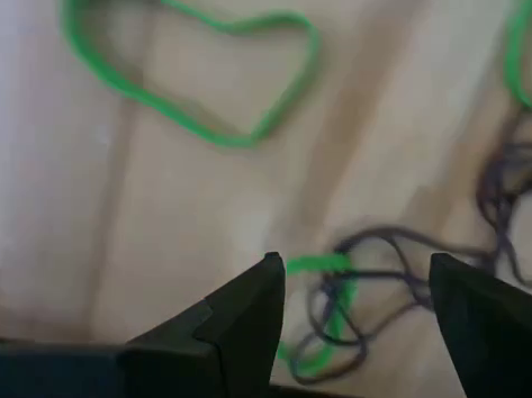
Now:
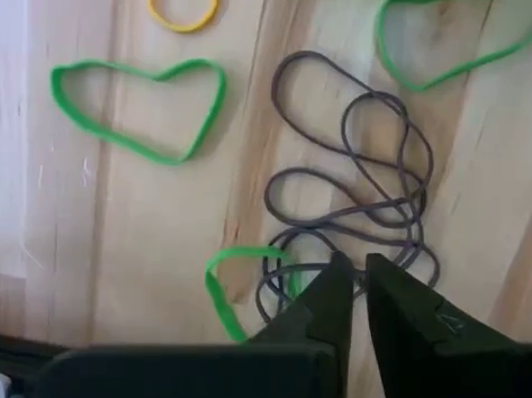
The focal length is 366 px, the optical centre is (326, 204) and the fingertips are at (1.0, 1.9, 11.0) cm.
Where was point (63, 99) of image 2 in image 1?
[78, 36]
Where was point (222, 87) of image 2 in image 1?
[315, 54]
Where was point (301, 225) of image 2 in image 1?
[370, 228]
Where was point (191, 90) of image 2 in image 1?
[274, 51]
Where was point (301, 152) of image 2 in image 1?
[392, 146]
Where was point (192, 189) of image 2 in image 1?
[248, 177]
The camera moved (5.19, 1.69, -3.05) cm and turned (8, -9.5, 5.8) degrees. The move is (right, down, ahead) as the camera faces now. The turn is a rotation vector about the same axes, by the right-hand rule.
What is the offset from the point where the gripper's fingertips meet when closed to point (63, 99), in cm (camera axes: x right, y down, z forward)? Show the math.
In image 1: (78, 36)
Lens distortion: small
Corrected for the turn = (78, 36) rotated by (-8, 9.5, -5.8) degrees = (156, 126)
Parallax in x = 156 - 63 = 93 px
Pixels from centre = 156 - 326 = -170 px
Depth = (focal length * move right - pixels from centre * move ahead) / parallax = (366 * 5.19 - (-170) * (-3.05)) / 93 = (1899.54 - 518.5) / 93 = 1381.04 / 93 = 14.8 cm
Right of the camera: about -10.8 cm
Down from the camera: about -4.3 cm
Offset = (right, down, depth) - fingertips = (-10.8, -4.3, 14.8) - (1.0, 1.9, 11.0) = (-11.8, -6.2, 3.8) cm
Between the fingers? no
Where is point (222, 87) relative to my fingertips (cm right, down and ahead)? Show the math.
In image 1: (315, 54)
Lens distortion: small
Corrected for the turn = (315, 54) rotated by (-8, 9.5, -5.8) degrees = (363, 109)
Parallax in x = 363 - 222 = 141 px
Pixels from centre = 363 - 326 = 37 px
Depth = (focal length * move right - pixels from centre * move ahead) / parallax = (366 * 5.19 - 37 * (-3.05)) / 141 = (1899.54 - (-112.85)) / 141 = 2012.39 / 141 = 14.3 cm
Right of the camera = (x - centre x) * depth / focal length = (222 - 326) * 14.3 / 366 = -4.1 cm
Down from the camera = (y - centre y) * depth / focal length = (87 - 204) * 14.3 / 366 = -4.6 cm
Offset = (right, down, depth) - fingertips = (-4.1, -4.6, 14.3) - (1.0, 1.9, 11.0) = (-5.1, -6.5, 3.3) cm
Between the fingers? no
